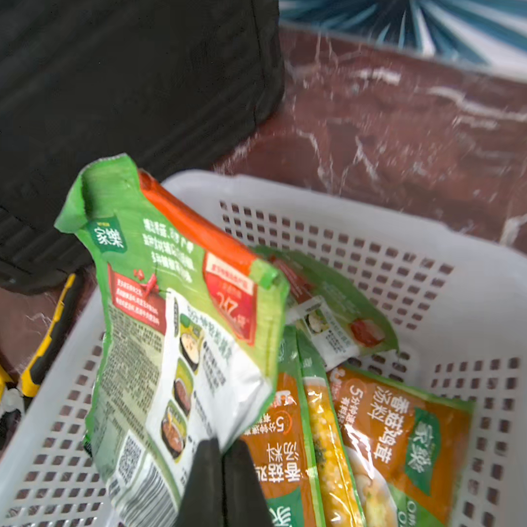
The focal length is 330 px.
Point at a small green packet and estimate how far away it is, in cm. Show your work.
Location: (348, 330)
Endpoints: (276, 250), (367, 355)
Size in the image = √((367 − 276)² + (355 − 250)²) = 139 px
Actual size ≈ 10.3 cm
Depth = focal length × actual size ÷ size in the image = 330 × 10.3 ÷ 139 = 24.5 cm
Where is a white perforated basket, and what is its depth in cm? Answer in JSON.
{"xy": [476, 308], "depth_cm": 20.1}
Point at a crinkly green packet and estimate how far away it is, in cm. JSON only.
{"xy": [191, 295], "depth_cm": 11.0}
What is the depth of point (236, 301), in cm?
9.1
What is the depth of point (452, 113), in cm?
34.2
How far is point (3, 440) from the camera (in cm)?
32.7
